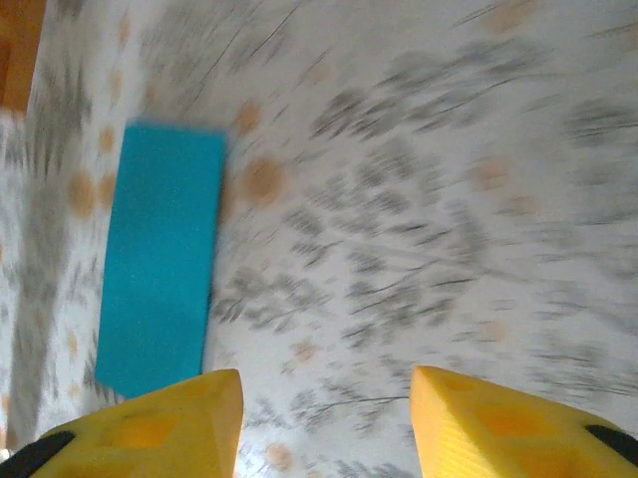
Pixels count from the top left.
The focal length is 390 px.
What's the depth of the point at x=562, y=412 in this frame?
I'd estimate 2.6 inches.
Is the point at x=503, y=369 less than 3 inches away from where the picture was taken? True or false?
False
the depth at the point at x=497, y=369?
6.5 inches from the camera.
Depth to the point at x=470, y=16, please.
The camera is 6.3 inches from the point at x=470, y=16.
Does the point at x=441, y=294 lie farther from the camera than the point at x=244, y=332? True or false?
False
